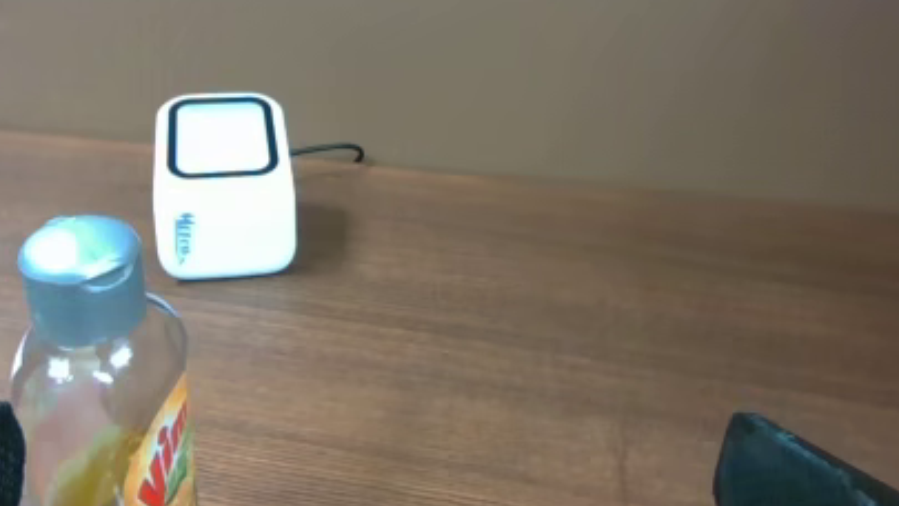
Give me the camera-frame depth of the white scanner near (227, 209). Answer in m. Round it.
I'd estimate 0.45 m.
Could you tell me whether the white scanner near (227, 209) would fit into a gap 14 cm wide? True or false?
True.
